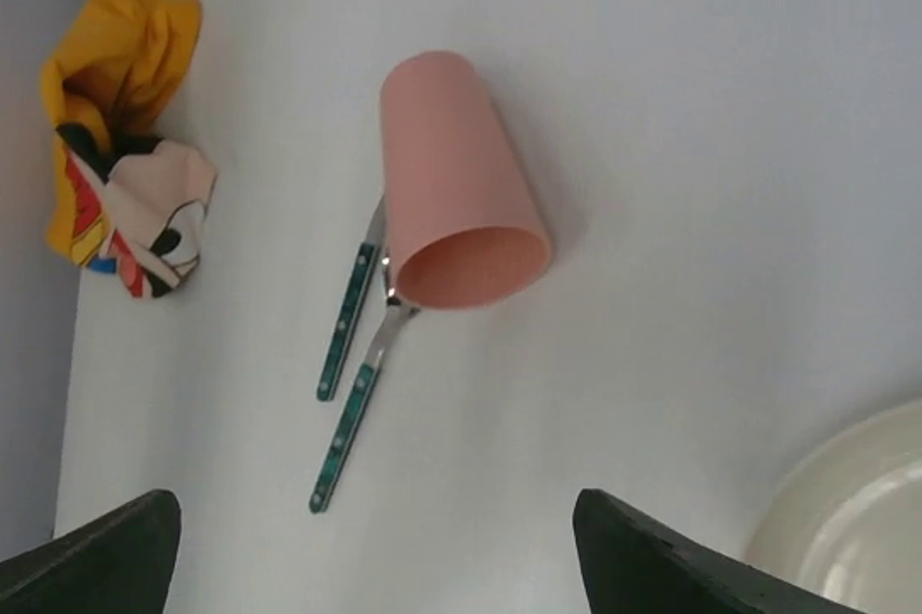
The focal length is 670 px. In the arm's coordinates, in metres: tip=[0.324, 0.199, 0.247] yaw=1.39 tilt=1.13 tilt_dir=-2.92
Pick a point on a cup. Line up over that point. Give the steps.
Cup: pixel (462, 182)
Going straight down, the gripper lands at: (673, 487)
Gap right in the picture ≈ -0.073 m
Gap up in the picture ≈ 0.147 m
Picture right, in the arm's axes = (cos(yaw), sin(yaw)) = (cos(1.39), sin(1.39)) = (0.180, 0.984)
Picture up, in the arm's axes = (-sin(yaw), cos(yaw)) = (-0.984, 0.180)
Move = gap right · picture right + gap up · picture up = -0.073 · (0.180, 0.984) + 0.147 · (-0.984, 0.180) = (-0.158, -0.045) m
Target = tip + move = (0.324, 0.199) + (-0.158, -0.045) = (0.166, 0.154) m
Length of the move = √((-0.158)² + (-0.045)²) = 0.164 m
Lined up already (within 0.02 m)? 0.164 ≥ 0.02, so no
